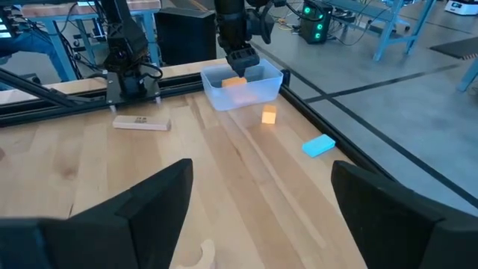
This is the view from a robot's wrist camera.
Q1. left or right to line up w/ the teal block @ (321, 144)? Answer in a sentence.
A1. Horizontally, the teal block @ (321, 144) is offset from the gripper to the right.

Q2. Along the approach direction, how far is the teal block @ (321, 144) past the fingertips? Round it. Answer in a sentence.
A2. Along the gripper's pointing direction, the teal block @ (321, 144) lies ahead of the fingertips by 35 cm.

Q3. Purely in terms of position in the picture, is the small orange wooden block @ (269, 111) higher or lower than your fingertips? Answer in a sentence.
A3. In the picture, the small orange wooden block @ (269, 111) appears higher than the fingertips.

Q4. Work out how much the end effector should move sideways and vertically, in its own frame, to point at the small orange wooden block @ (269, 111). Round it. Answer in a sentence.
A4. The gripper should go 6 cm to the right and 9 cm down.

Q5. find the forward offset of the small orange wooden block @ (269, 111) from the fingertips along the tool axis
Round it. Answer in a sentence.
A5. Measured along the approach axis, the fingertips are short of the small orange wooden block @ (269, 111) by 43 cm.

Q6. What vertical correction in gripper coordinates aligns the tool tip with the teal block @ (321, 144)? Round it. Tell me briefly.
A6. It's 13 cm down in the gripper's frame.

